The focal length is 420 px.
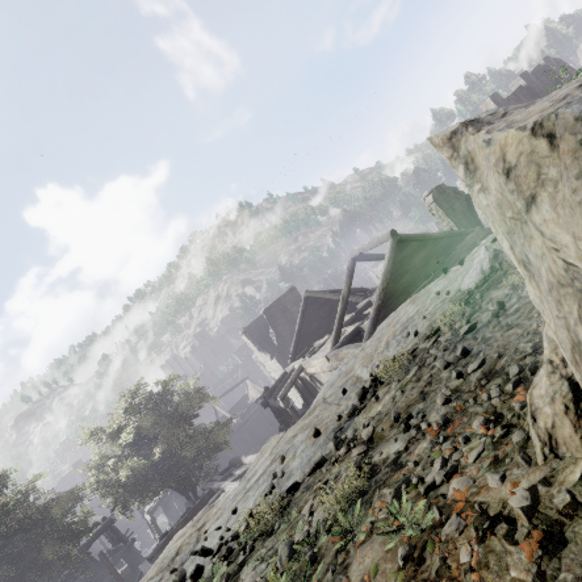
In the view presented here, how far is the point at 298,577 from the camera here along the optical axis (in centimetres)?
266

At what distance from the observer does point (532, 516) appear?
1712 mm

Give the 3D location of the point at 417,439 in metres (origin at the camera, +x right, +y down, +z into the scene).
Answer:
(0.86, 0.98, 2.93)

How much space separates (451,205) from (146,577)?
23.5 meters

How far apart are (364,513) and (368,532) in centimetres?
20

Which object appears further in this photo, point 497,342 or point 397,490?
point 497,342

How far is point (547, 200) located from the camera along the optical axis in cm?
104

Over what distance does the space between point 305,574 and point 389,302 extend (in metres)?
16.3

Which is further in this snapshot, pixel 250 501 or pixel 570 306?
pixel 250 501

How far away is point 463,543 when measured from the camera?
1.86 metres

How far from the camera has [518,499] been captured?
182 cm

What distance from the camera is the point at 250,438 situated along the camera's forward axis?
47.0 meters

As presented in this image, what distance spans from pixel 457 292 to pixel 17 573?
30.0 metres

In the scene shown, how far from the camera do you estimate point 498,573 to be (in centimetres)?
164

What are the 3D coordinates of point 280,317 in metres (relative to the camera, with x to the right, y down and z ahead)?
(-0.90, 2.28, 40.59)

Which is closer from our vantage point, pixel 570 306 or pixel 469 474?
pixel 570 306

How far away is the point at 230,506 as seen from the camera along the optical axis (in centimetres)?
557

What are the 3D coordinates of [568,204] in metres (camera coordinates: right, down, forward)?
(0.66, -0.21, 0.95)

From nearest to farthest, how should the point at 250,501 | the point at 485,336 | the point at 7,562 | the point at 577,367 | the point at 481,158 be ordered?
the point at 577,367 < the point at 481,158 < the point at 485,336 < the point at 250,501 < the point at 7,562

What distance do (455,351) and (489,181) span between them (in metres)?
2.52

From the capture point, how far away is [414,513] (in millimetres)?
2221

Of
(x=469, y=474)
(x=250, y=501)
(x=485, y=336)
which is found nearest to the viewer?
(x=469, y=474)

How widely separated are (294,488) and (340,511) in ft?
3.67
